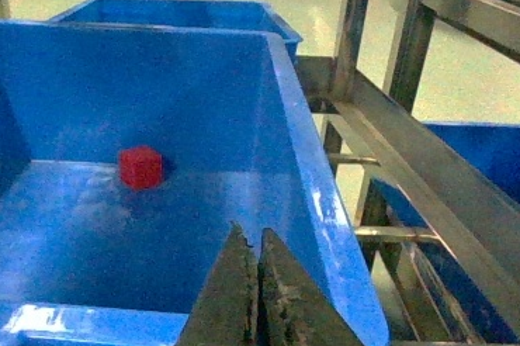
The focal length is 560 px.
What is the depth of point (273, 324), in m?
0.083
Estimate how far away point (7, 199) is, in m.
0.594
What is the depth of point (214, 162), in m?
0.667
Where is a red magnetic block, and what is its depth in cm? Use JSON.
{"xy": [139, 162], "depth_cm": 61.7}
